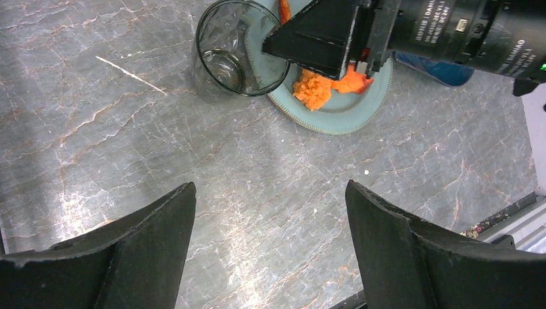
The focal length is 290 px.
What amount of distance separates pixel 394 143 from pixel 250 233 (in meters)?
0.254

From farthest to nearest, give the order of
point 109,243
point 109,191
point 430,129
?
point 430,129 > point 109,191 > point 109,243

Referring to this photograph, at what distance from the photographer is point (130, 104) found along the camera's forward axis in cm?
28.0

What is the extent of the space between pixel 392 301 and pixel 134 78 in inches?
11.19

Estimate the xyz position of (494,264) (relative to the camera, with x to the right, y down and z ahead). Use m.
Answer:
(0.039, 0.019, 0.051)

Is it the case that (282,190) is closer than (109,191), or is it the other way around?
(109,191)

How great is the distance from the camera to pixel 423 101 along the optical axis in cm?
46.6

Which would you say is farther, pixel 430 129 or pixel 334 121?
pixel 430 129

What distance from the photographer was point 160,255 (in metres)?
0.101

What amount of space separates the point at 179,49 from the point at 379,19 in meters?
0.203

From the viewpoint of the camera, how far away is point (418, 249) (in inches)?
3.03

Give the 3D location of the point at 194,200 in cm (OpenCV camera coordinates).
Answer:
(-3.9, 2.3, 14.7)

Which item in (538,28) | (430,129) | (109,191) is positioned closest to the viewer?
(538,28)

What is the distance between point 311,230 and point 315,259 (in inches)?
1.44

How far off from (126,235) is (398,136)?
1.395ft

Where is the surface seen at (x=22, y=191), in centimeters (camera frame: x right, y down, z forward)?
(-20.8, 3.0, 24.1)

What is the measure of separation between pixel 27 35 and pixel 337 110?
0.323 meters

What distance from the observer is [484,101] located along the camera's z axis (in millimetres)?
542

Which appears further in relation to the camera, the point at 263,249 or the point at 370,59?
the point at 263,249

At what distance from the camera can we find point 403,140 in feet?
1.444

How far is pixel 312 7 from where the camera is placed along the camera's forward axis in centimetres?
21.6

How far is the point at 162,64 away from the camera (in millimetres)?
295

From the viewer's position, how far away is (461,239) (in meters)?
0.081
